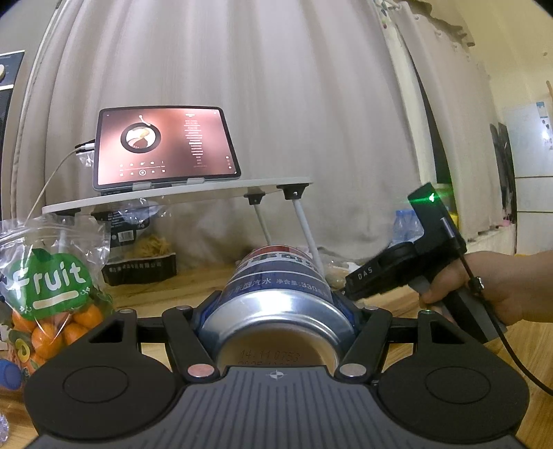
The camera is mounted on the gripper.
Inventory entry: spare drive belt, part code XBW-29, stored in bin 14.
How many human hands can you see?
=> One hand.
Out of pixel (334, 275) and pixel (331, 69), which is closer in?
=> pixel (334, 275)
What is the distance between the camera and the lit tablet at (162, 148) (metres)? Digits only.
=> 0.381
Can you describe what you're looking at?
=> Your black gripper is around a can above a wooden table, with a lit screen on a white shelf, a bag of orange fruit on the left, and a person's hand holding a black and green power tool on the right.
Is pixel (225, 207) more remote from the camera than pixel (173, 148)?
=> Yes
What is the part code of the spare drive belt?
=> The part code of the spare drive belt is XBW-29.
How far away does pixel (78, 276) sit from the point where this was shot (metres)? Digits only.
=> 0.236
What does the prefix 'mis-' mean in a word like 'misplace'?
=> The prefix 'mis-' means wrongly or badly.
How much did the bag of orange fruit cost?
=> I can't tell what the fruit cost from this picture.
